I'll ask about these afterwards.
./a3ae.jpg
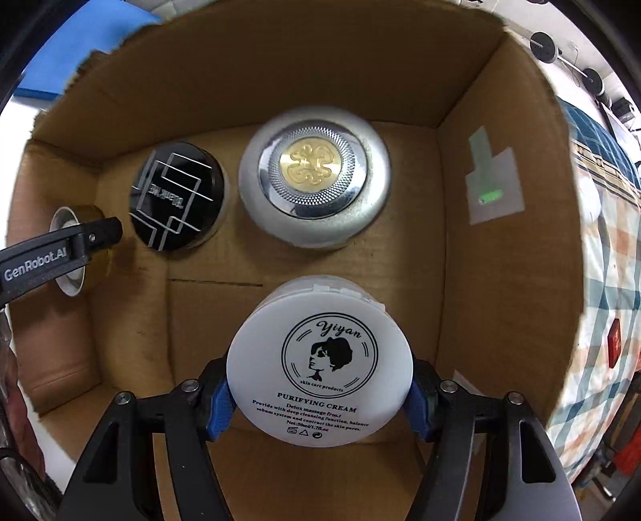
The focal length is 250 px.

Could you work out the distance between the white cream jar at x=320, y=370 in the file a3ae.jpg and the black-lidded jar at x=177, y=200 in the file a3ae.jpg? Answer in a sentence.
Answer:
Measured in 3D, the distance from the white cream jar at x=320, y=370 in the file a3ae.jpg to the black-lidded jar at x=177, y=200 in the file a3ae.jpg is 0.128 m.
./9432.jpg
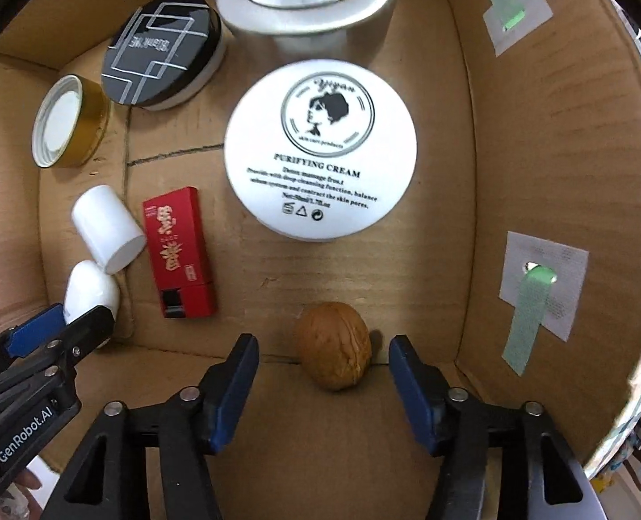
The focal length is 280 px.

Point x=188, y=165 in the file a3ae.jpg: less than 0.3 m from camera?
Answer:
yes
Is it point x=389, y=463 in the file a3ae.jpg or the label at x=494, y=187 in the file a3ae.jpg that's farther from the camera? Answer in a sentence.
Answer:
Of the two, point x=389, y=463 in the file a3ae.jpg and the label at x=494, y=187 in the file a3ae.jpg, the farther is point x=389, y=463 in the file a3ae.jpg.
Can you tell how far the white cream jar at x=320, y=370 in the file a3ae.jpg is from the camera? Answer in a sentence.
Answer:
The distance from the camera to the white cream jar at x=320, y=370 in the file a3ae.jpg is 0.080 m.
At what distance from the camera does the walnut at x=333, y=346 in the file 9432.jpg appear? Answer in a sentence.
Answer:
The walnut at x=333, y=346 in the file 9432.jpg is at a depth of 0.113 m.
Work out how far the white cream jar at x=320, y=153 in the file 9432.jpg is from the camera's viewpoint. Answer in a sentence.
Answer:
The distance between the lens and the white cream jar at x=320, y=153 in the file 9432.jpg is 0.087 m.
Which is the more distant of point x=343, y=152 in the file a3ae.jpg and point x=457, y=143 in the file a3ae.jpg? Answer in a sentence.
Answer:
Checking point x=343, y=152 in the file a3ae.jpg against point x=457, y=143 in the file a3ae.jpg, the farther from the camera turns out to be point x=457, y=143 in the file a3ae.jpg.
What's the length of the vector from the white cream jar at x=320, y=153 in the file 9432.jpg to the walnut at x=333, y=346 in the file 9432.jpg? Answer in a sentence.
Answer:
The vector from the white cream jar at x=320, y=153 in the file 9432.jpg to the walnut at x=333, y=346 in the file 9432.jpg has a length of 0.077 m.
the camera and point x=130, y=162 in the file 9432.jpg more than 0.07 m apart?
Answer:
yes
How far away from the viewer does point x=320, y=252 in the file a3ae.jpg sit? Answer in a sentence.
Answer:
Point x=320, y=252 in the file a3ae.jpg sits 0.154 m from the camera.
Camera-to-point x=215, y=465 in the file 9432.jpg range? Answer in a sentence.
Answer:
The depth of point x=215, y=465 in the file 9432.jpg is 0.076 m.
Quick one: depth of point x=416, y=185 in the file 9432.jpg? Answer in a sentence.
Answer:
Seen from the camera, point x=416, y=185 in the file 9432.jpg lies at a depth of 0.125 m.
